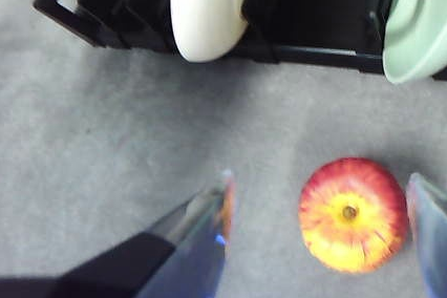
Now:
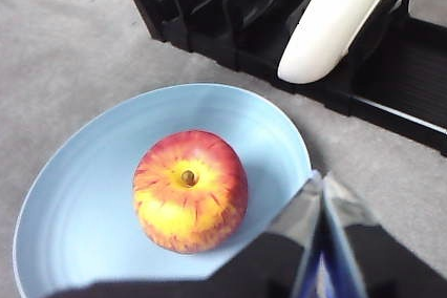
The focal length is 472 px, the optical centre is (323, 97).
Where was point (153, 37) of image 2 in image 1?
[94, 45]
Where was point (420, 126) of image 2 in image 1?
[334, 55]
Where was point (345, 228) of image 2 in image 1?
on the gripper
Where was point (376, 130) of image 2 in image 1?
[303, 68]
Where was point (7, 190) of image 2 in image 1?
[31, 220]
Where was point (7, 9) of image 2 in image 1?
out of view
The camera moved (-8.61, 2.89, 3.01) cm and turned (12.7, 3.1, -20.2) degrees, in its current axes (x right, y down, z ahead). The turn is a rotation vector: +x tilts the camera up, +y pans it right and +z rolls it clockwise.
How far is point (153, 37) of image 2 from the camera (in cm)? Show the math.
In image 1: (94, 45)
Lens distortion: small
With the camera's turn undone = (94, 45) rotated by (-12.7, -3.1, 20.2) degrees = (81, 67)
Parallax in x = 81 - 153 = -72 px
Pixels from centre = 81 - 323 = -242 px
Depth = (focal length · move right - pixels from centre · move ahead) / parallax = (472 · (-8.61) - (-242) · 3.01) / (-72) = (-4063.92 - (-728.42)) / (-72) = -3335.5 / (-72) = 46.3 cm
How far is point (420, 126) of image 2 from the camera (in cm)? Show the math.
In image 1: (334, 55)
Lens distortion: small
With the camera's turn undone = (334, 55) rotated by (-12.7, -3.1, 20.2) degrees = (304, 160)
Parallax in x = 304 - 420 = -116 px
Pixels from centre = 304 - 323 = -19 px
Depth = (focal length · move right - pixels from centre · move ahead) / parallax = (472 · (-8.61) - (-19) · 3.01) / (-116) = (-4063.92 - (-57.19)) / (-116) = -4006.73 / (-116) = 34.5 cm
